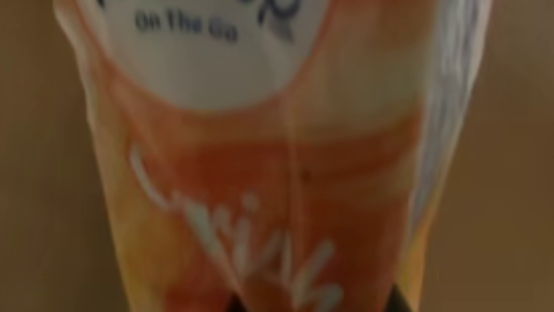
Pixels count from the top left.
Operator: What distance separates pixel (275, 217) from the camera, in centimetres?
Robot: around 8 centimetres
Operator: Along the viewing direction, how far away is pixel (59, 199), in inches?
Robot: around 9 inches
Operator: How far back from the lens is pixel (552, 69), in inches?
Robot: around 16 inches
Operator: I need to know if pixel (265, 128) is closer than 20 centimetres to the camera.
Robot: yep
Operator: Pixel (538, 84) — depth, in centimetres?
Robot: around 41 centimetres
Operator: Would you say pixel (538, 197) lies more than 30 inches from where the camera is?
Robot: nope
